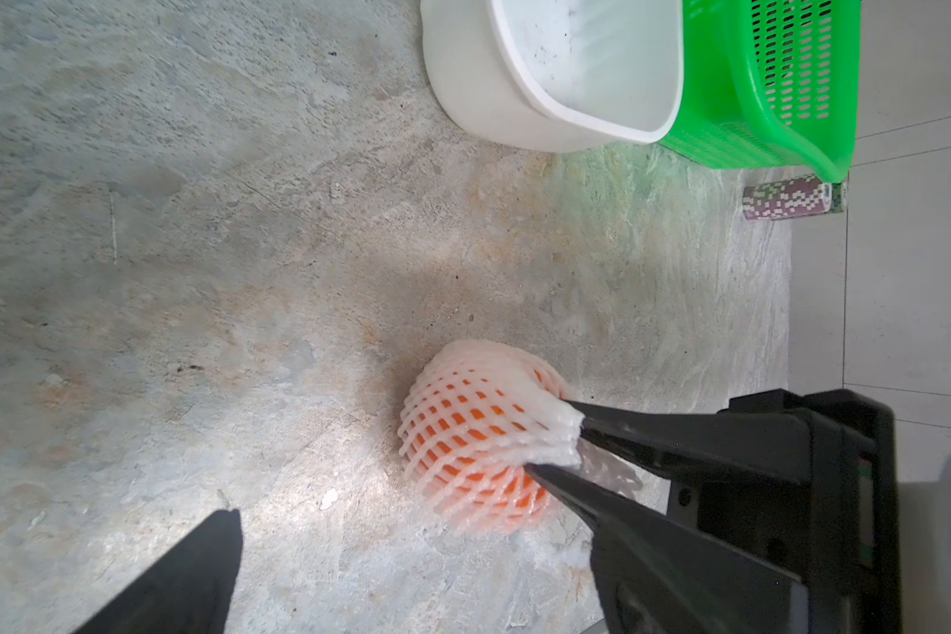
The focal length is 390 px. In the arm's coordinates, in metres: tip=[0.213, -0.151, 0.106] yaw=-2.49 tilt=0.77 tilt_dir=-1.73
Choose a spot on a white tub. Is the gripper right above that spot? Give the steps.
White tub: at (550, 6)
Going straight down, the gripper lands at: (296, 428)
Gap right in the image ≈ 0.162 m
Gap up in the image ≈ 0.237 m
Image right, in the arm's axes = (cos(yaw), sin(yaw)) = (cos(-2.49), sin(-2.49)) = (-0.795, -0.606)
Image up, in the arm's axes = (-sin(yaw), cos(yaw)) = (0.606, -0.795)
Move = gap right × image right + gap up × image up = 0.162 × (-0.795, -0.606) + 0.237 × (0.606, -0.795) = (0.015, -0.287) m
Target = tip + move = (0.213, -0.151) + (0.015, -0.287) = (0.228, -0.438) m
Length of the move = √(0.015² + (-0.287)²) = 0.287 m
Lined up (within 0.02 m)? 0.287 ≥ 0.02, so no
